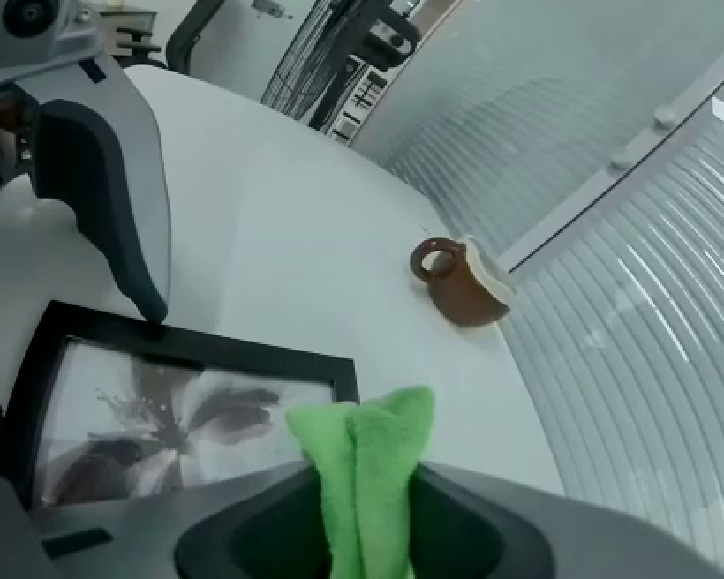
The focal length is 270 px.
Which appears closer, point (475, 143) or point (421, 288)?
point (421, 288)

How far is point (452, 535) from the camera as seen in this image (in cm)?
5.4

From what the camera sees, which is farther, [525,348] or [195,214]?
[525,348]

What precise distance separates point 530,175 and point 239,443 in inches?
21.31

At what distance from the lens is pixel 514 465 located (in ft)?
0.635

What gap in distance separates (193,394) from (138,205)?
0.077m

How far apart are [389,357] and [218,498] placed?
0.487 ft

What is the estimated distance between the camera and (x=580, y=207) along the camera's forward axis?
31.0cm

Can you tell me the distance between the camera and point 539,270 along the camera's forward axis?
14.48 inches

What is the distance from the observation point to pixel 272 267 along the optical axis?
181 mm

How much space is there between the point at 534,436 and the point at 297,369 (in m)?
0.286

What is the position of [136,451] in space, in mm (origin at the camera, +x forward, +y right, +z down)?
(69, -83, 55)

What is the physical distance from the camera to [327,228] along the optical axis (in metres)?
0.257

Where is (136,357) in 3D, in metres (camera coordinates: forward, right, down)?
(0.090, -0.094, 0.025)

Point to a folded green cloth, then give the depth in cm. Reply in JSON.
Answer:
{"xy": [366, 521], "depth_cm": 7.1}

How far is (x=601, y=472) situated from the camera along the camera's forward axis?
7.85 inches

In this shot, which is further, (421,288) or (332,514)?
(421,288)

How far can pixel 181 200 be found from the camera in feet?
0.565
